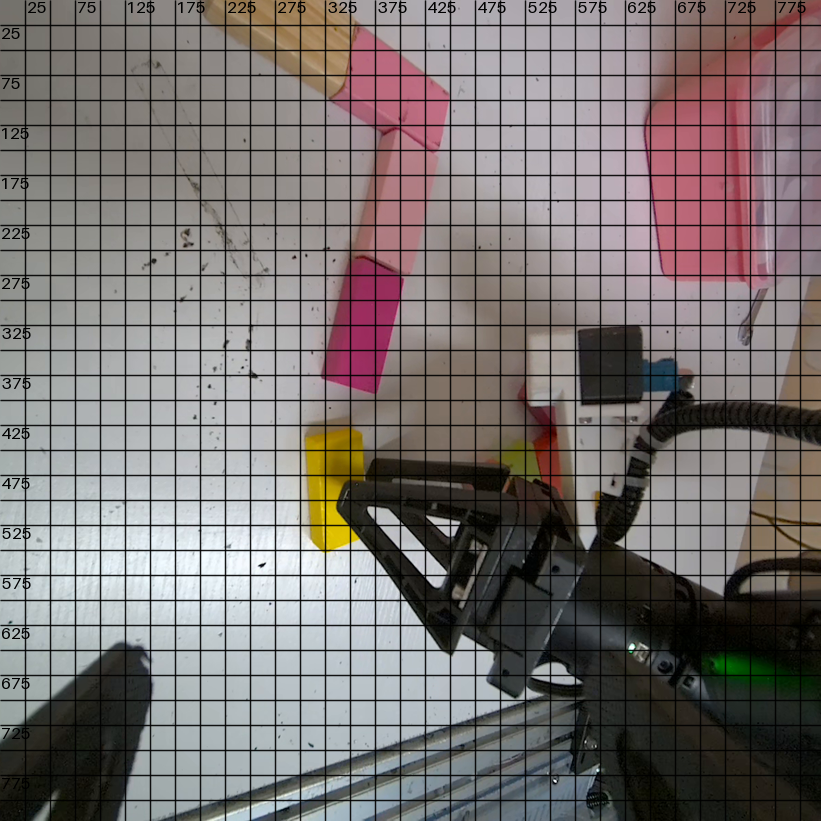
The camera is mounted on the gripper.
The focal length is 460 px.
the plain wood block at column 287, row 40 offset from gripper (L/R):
left: 35 millimetres
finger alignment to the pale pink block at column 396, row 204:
right: 13 millimetres and up: 70 millimetres
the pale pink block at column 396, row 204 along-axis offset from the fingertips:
190 millimetres
